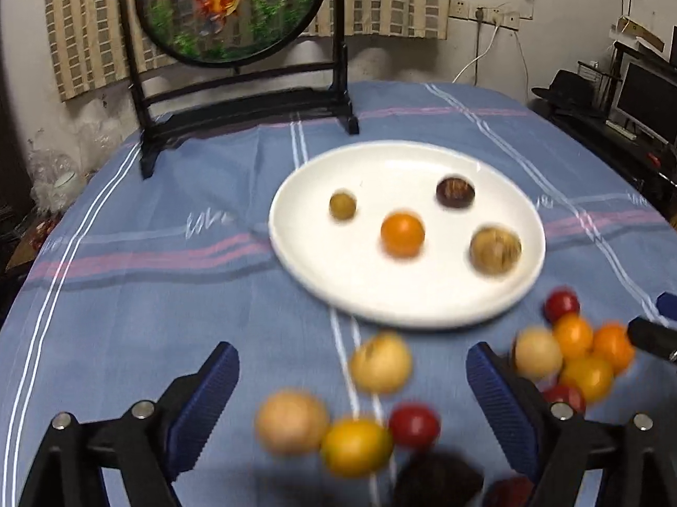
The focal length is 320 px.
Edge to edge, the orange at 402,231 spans 3.6 centimetres.
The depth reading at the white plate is 27.4 centimetres.
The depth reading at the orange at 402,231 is 25.7 centimetres.
